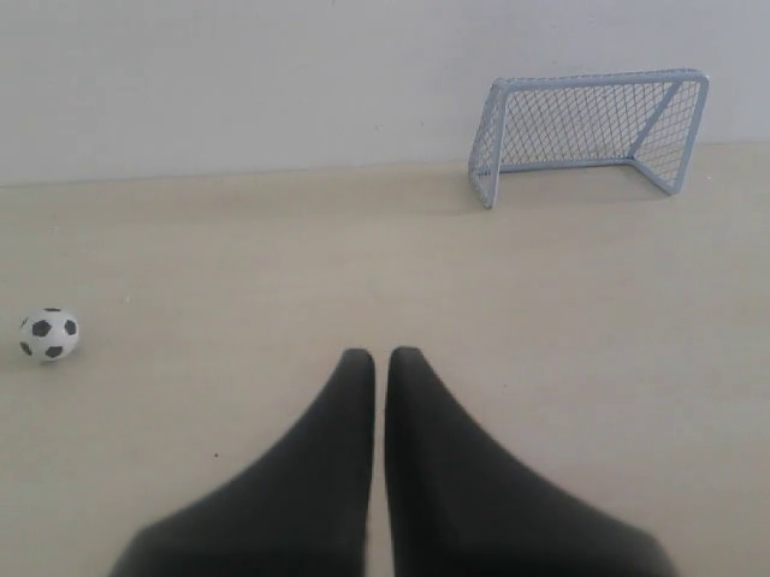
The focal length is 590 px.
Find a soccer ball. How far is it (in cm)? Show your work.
Location: (48, 335)
Opposite edges: (49, 308), (49, 361)
Apparent span = 361 - 308 = 53 px
Actual span: about 3.7 cm
Distance = focal length * actual span / apparent span = 590 * 3.7 / 53 = 41.2 cm
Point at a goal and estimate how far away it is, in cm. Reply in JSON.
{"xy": [590, 134], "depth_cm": 68.3}
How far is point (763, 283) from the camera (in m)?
0.483
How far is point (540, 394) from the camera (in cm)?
37.6
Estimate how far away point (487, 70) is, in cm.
66.1
